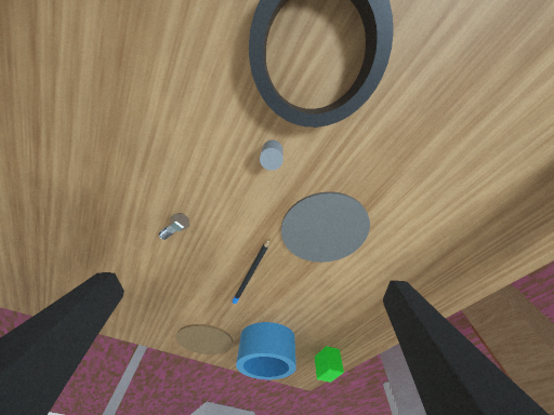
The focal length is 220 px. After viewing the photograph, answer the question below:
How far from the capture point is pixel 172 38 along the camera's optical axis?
0.17 metres

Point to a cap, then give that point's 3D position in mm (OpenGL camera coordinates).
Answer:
[272,155], at (-4, 45, -188)

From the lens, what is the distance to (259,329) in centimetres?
36.5

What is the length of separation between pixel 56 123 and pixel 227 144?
0.16 metres

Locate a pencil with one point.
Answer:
[251,270]

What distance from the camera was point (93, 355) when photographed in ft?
6.01

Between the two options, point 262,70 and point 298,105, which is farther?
point 298,105

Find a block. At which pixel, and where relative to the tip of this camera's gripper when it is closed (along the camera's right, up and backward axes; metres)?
(328, 364), offset (0.100, -0.247, -0.301)

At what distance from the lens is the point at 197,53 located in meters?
0.17

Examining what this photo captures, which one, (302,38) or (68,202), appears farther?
(68,202)

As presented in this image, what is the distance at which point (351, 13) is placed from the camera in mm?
155

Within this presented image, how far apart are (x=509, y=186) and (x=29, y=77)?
454 millimetres

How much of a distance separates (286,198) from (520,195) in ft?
0.81

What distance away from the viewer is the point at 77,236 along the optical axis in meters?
0.28

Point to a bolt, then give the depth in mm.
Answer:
[175, 225], 240 mm

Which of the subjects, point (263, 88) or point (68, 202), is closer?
point (263, 88)

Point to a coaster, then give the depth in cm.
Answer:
(325,227), 25.5 cm

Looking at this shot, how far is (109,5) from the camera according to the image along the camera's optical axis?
156 mm

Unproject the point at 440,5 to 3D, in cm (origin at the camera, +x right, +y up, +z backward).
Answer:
(11.4, 14.0, -15.2)

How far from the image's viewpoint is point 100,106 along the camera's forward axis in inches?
7.59

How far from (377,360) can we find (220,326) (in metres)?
1.93

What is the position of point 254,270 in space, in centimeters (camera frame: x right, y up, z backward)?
(-3.0, -8.6, -29.6)
